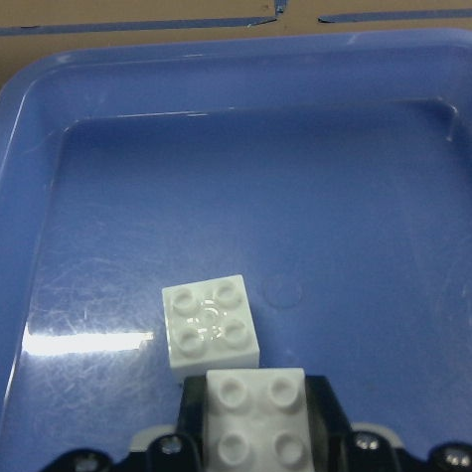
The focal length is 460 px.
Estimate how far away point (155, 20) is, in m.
0.32
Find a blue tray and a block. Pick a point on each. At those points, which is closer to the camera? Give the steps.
Blue tray: at (353, 171), depth ≈ 23.4 cm
Block: at (212, 335), depth ≈ 16.7 cm
Depths: 16.7 < 23.4
Closer: block
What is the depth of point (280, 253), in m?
0.21
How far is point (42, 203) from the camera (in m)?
0.23
